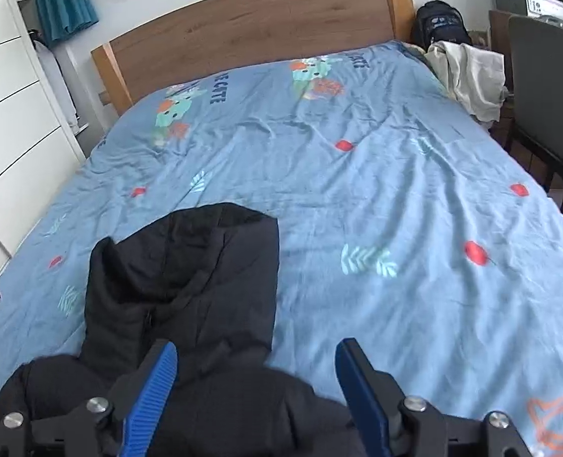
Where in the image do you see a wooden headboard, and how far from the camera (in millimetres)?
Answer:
<260, 20>, 1139 mm
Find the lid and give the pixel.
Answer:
not in this picture
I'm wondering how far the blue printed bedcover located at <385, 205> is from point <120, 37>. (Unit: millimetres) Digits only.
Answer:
1508
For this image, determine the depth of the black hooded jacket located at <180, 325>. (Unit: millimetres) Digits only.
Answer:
304
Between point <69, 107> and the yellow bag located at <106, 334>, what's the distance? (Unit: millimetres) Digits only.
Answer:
not found
